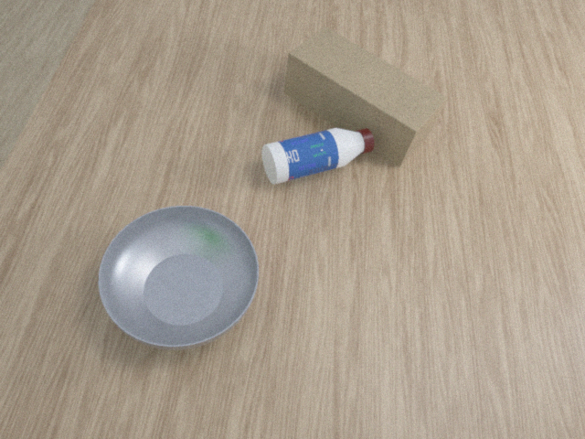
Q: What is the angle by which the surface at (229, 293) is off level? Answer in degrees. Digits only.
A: 26
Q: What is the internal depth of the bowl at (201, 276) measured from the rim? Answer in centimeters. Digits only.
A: 4
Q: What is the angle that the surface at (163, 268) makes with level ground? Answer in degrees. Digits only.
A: 0
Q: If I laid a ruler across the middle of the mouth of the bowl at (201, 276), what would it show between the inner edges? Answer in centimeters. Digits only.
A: 15
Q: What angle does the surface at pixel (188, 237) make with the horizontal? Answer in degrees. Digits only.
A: 33
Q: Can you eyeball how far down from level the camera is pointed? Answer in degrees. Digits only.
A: 56
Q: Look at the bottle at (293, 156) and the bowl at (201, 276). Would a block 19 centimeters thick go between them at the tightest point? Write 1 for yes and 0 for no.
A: 0
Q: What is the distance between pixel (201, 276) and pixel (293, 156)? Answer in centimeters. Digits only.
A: 17
